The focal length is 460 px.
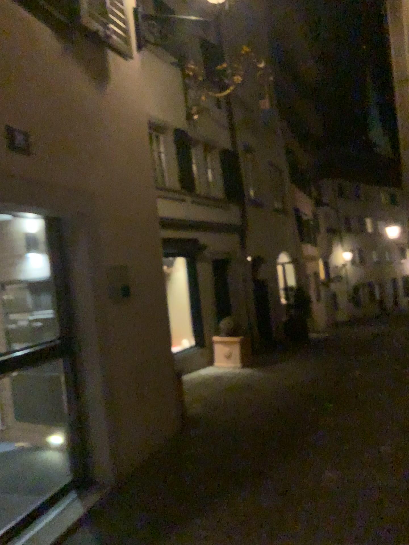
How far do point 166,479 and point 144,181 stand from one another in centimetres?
272

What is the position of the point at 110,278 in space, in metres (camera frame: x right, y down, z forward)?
(-0.75, 0.10, 3.72)

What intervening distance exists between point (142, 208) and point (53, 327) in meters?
1.46

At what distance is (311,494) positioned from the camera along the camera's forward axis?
3.27 metres

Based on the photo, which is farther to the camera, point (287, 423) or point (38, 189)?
point (287, 423)

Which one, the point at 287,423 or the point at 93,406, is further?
the point at 287,423

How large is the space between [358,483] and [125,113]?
12.0 feet

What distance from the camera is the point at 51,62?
321cm

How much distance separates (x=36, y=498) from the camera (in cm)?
344

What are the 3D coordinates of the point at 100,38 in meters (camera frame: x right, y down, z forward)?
(-0.88, -1.95, 3.92)

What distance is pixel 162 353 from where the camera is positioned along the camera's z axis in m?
4.46

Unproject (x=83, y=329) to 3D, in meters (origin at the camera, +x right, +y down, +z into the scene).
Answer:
(-0.93, 0.49, 3.56)

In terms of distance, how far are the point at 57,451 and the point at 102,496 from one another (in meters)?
1.30

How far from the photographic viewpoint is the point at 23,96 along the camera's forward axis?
2883 millimetres

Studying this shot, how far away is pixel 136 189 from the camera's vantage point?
4.36m

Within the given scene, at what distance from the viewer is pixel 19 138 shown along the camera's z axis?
2.81 m

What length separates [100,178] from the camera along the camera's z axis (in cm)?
371

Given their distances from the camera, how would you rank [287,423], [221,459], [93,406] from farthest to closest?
[287,423], [221,459], [93,406]

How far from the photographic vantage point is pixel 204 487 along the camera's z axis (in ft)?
11.4

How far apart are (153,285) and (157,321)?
1.15ft

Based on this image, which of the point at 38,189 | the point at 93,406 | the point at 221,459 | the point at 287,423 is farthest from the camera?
the point at 287,423

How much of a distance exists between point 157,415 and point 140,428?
35 centimetres
